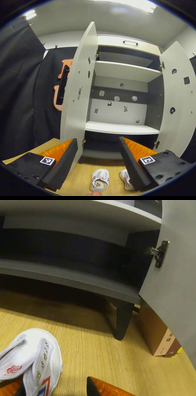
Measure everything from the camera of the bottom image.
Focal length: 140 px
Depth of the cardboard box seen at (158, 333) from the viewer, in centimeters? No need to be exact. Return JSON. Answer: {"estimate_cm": 32}
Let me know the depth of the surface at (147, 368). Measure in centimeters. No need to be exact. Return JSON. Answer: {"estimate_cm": 26}
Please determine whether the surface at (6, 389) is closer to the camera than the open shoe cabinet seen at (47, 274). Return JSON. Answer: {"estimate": true}
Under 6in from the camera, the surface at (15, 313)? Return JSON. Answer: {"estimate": false}
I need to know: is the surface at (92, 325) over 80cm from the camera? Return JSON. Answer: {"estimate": false}
